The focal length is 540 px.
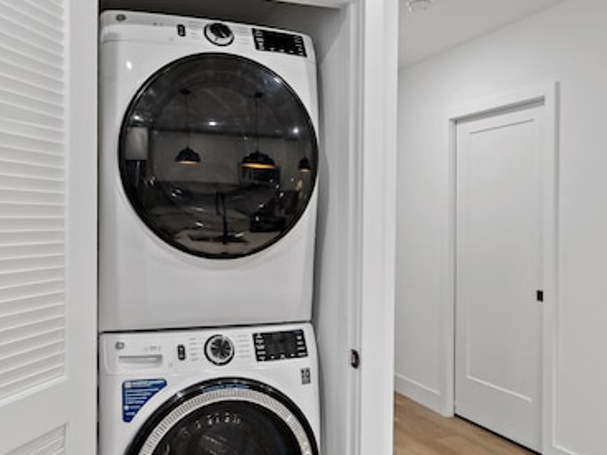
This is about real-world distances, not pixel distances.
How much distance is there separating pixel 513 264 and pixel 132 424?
2694mm

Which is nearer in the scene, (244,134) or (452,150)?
(244,134)

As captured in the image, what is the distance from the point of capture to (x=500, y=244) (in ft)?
11.8

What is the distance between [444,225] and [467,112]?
76cm

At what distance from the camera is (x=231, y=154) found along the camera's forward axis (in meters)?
1.59

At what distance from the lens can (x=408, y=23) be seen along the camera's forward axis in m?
3.42

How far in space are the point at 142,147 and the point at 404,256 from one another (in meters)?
3.13

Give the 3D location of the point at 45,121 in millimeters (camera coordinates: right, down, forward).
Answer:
(-579, -239, 1146)

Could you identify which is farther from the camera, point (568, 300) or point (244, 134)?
point (568, 300)

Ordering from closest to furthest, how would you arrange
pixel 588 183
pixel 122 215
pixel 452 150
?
pixel 122 215 < pixel 588 183 < pixel 452 150

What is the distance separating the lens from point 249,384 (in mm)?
1600

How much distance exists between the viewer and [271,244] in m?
1.67

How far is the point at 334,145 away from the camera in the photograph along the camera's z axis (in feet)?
5.87

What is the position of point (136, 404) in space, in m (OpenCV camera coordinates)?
(-0.47, 0.50, 1.47)

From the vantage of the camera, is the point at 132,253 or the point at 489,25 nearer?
the point at 132,253

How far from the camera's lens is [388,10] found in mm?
1728

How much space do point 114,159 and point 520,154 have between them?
2693 mm

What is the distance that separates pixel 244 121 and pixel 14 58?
0.69 m

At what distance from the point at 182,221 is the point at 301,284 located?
45 centimetres

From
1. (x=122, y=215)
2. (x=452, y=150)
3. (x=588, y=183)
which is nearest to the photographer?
(x=122, y=215)

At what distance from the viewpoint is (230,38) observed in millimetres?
1627

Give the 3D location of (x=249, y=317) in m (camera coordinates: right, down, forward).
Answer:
(-0.17, 0.28, 1.69)

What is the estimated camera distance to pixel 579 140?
120 inches
